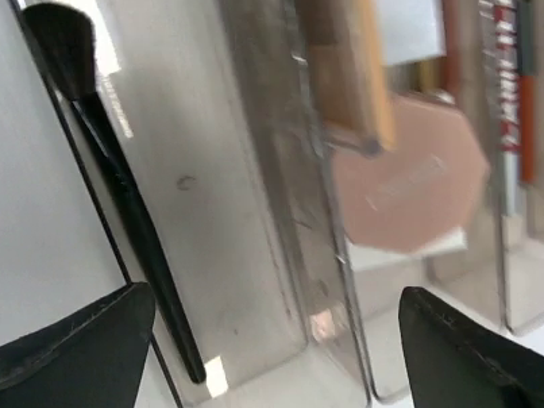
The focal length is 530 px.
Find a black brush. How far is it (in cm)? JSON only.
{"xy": [62, 30], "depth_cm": 18.6}
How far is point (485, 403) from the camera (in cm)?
8.5
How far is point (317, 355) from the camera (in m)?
0.276
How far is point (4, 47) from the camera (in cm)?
18.6
